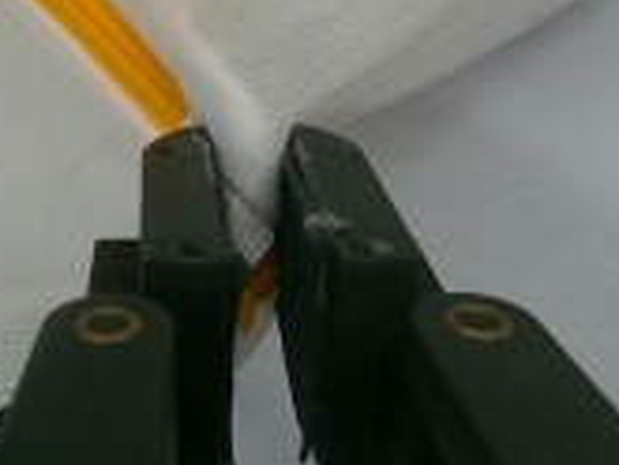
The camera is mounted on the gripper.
Q1. Which has the larger distance to the camera, the point at (283, 110) or the point at (564, 76)?
(A) the point at (283, 110)
(B) the point at (564, 76)
A1. (B) the point at (564, 76)

Q2. Can you estimate how far the point at (440, 388) is from the point at (467, 24)?
(A) 12.8 cm
(B) 8.4 cm
A2. (B) 8.4 cm

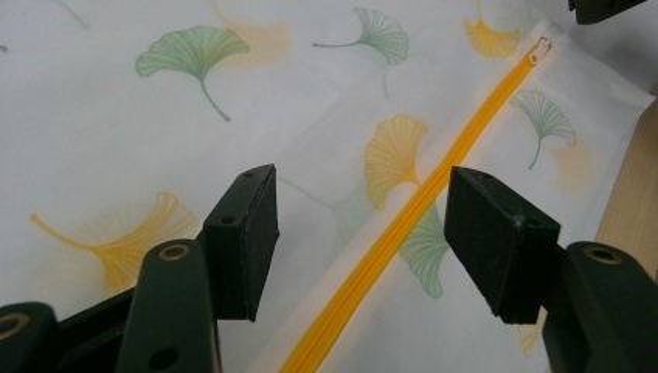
Q3. Which has the larger distance to the camera, the point at (486, 76) or the zipper @ (404, 226)?
(A) the point at (486, 76)
(B) the zipper @ (404, 226)
A3. (A) the point at (486, 76)

Q4. Can you estimate how far the point at (486, 76) is from the zipper @ (404, 226)?
(A) 12.7 cm
(B) 4.3 cm
(C) 22.0 cm
(D) 7.4 cm
A4. (A) 12.7 cm

